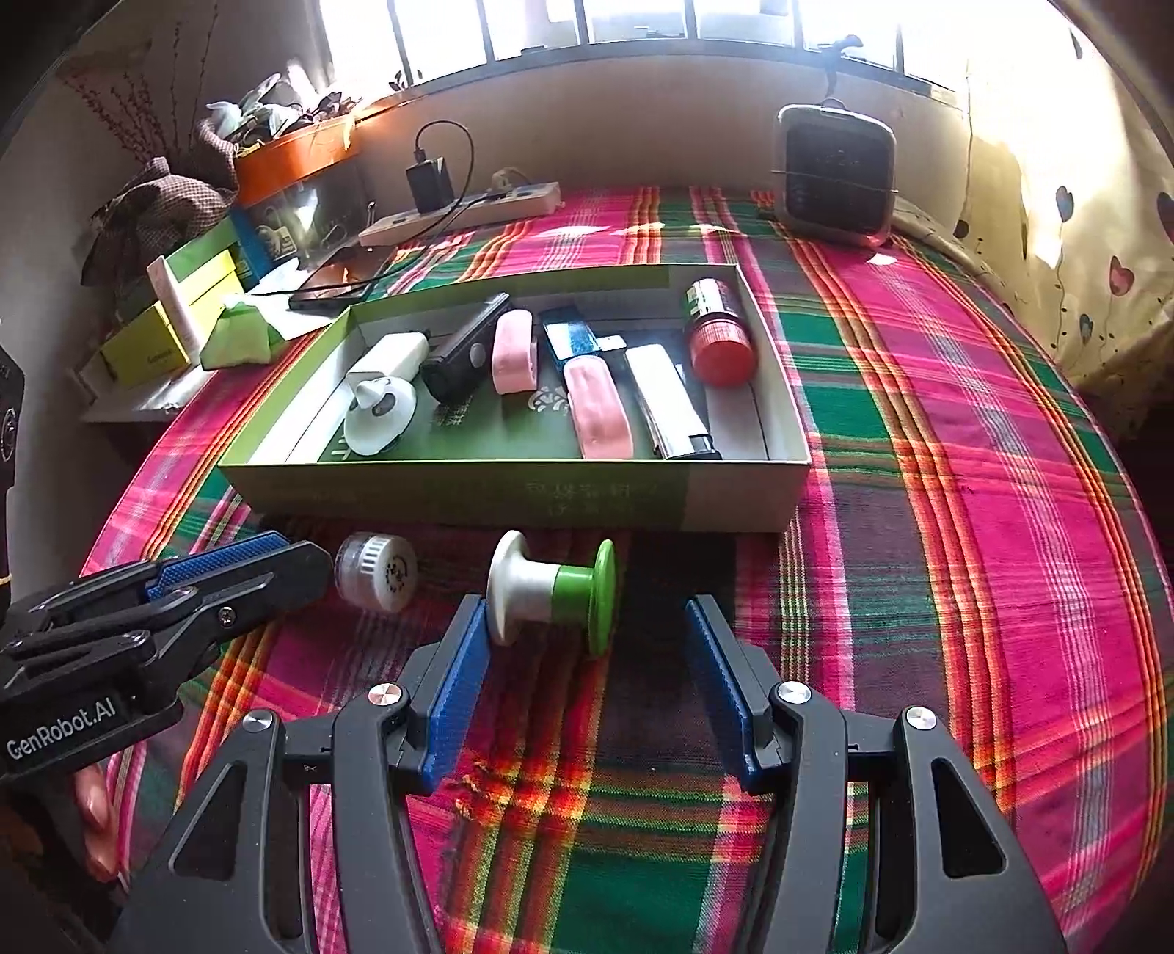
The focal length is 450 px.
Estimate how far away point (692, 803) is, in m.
0.097
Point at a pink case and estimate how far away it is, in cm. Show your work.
Location: (596, 409)
Edges: (572, 417), (621, 402)
Span in the image = √((621 - 572)² + (417 - 402)²) = 51 px
Actual span ≈ 1.9 cm
Depth = focal length × actual span / span in the image = 450 × 1.9 / 51 = 16.8 cm
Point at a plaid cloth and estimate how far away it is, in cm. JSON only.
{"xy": [963, 561], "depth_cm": 12.5}
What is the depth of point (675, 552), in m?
0.149
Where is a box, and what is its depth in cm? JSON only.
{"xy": [731, 494], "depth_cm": 13.3}
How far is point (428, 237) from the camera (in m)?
0.449
